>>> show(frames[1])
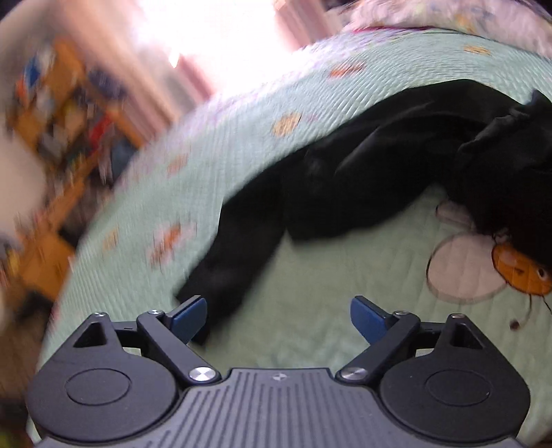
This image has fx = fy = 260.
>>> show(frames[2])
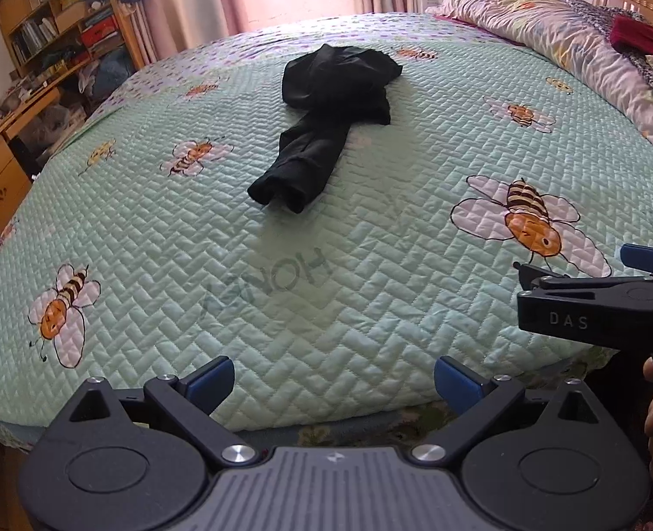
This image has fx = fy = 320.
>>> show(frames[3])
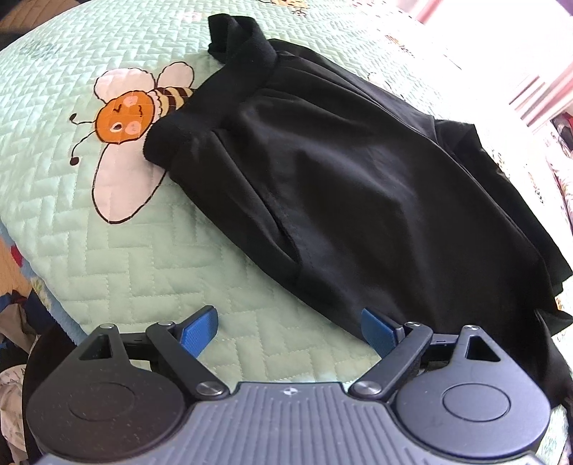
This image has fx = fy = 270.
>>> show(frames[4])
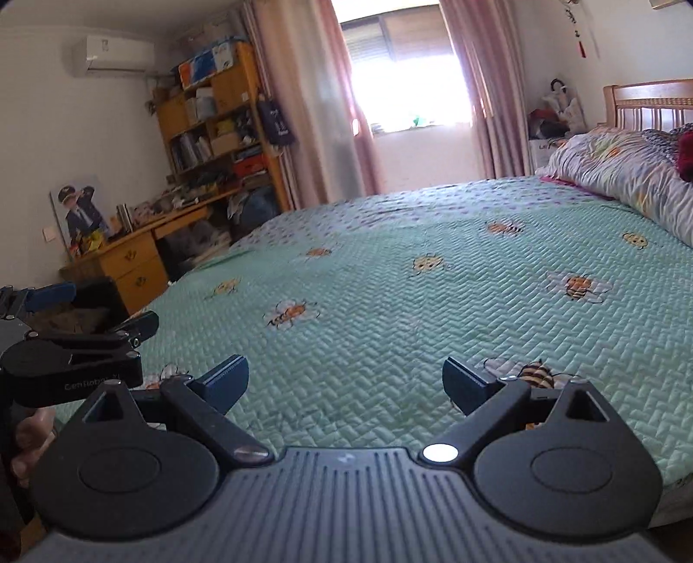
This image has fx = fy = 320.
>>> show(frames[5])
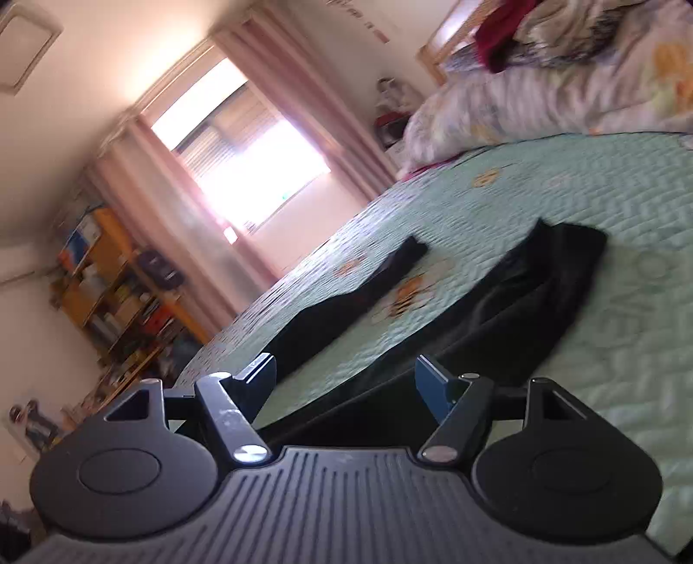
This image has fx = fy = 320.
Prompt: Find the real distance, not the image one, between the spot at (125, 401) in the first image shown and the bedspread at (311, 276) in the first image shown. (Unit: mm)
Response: 207 millimeters

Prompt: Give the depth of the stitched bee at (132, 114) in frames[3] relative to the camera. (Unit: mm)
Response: 180 millimeters

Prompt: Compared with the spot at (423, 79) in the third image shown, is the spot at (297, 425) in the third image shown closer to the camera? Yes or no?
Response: Yes

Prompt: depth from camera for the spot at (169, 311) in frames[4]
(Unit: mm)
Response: 872 millimeters

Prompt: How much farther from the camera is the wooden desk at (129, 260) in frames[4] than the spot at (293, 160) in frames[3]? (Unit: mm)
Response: 1313 millimeters

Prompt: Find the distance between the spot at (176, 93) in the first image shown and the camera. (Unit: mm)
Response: 1885 millimeters

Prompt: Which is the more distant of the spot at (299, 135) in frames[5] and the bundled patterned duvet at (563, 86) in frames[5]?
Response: The spot at (299, 135) in frames[5]

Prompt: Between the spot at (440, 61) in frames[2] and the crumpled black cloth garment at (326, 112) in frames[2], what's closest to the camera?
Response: The crumpled black cloth garment at (326, 112) in frames[2]

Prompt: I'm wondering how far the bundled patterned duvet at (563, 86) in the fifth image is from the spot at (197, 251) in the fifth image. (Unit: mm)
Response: 2569 millimeters

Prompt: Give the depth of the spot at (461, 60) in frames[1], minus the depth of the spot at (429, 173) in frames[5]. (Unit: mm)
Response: -540 millimeters

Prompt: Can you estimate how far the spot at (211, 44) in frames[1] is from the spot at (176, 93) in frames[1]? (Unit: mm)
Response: 569 millimeters

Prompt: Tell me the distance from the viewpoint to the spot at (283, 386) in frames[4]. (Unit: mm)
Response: 465 millimeters

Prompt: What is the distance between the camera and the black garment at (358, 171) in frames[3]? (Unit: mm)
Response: 202 millimeters

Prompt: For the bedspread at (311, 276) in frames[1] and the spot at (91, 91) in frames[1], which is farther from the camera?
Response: The spot at (91, 91) in frames[1]

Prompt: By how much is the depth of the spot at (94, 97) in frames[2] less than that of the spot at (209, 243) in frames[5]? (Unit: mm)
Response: 825 millimeters

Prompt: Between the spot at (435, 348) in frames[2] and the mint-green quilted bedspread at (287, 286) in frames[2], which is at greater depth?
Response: The mint-green quilted bedspread at (287, 286) in frames[2]

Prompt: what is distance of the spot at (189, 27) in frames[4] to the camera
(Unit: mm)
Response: 2152 millimeters

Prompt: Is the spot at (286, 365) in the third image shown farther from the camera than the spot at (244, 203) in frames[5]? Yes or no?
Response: No

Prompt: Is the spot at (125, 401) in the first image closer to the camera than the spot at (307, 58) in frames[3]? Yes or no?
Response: Yes

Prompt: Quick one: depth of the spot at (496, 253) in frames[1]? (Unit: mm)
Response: 154 millimeters

